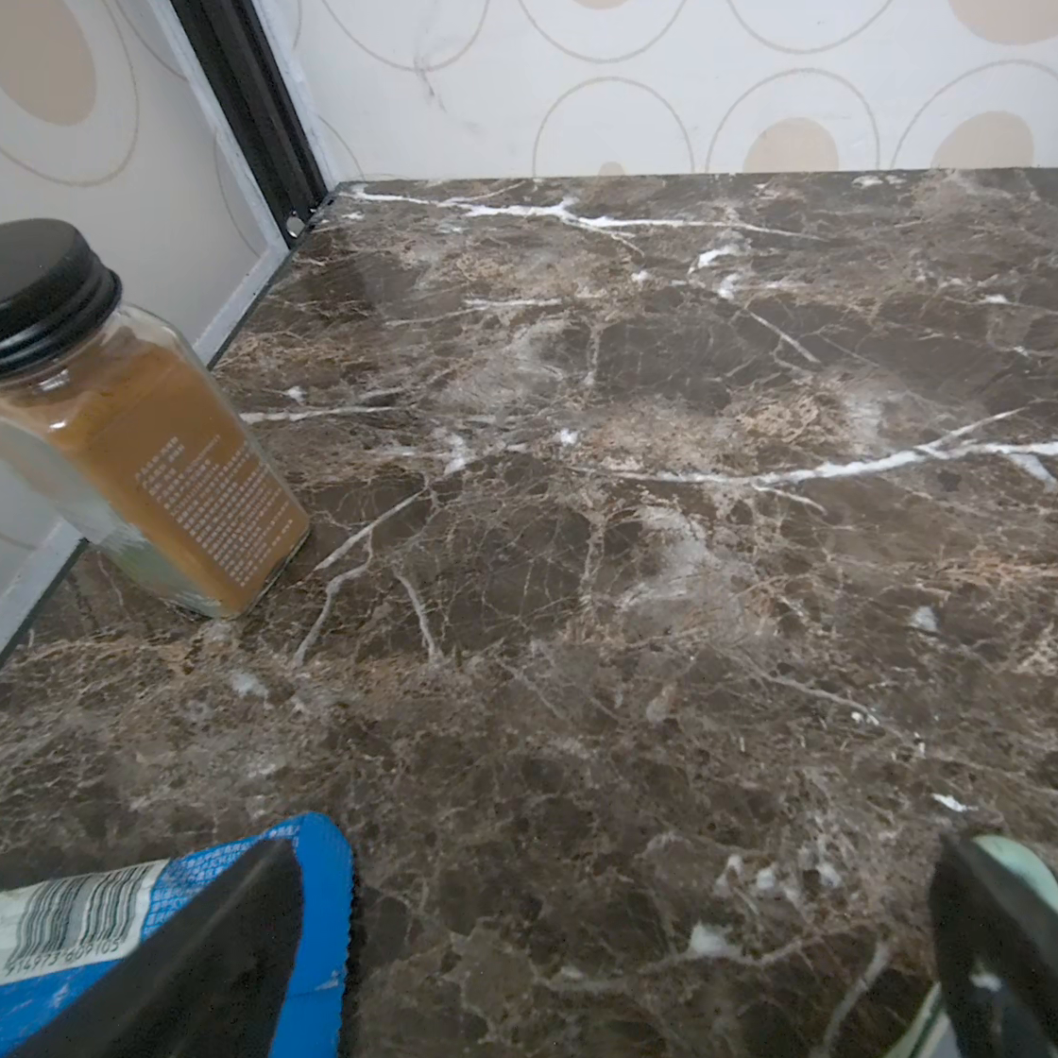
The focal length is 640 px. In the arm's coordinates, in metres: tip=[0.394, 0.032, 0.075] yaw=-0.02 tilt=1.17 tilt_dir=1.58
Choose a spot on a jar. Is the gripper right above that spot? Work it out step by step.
Jar: at (85, 391)
Spot straight below the gripper: (638, 948)
Gap right in the picture: about -0.123 m
Gap up in the picture: about 0.095 m
Picture right, in the arm's axes = (cos(yaw), sin(yaw)) = (cos(-0.02), sin(-0.02)) = (1.000, -0.020)
Picture up, in the arm's axes = (-sin(yaw), cos(yaw)) = (0.020, 1.000)
Move = gap right * picture right + gap up * picture up = -0.123 * (1.000, -0.020) + 0.095 * (0.020, 1.000) = (-0.121, 0.097) m
New position = tip + move = (0.394, 0.032) + (-0.121, 0.097) = (0.273, 0.129) m
Length of the move = sqrt((-0.121)^2 + 0.097^2) = 0.155 m
Lined up (within 0.02 m)? 0.155 >= 0.02, so no
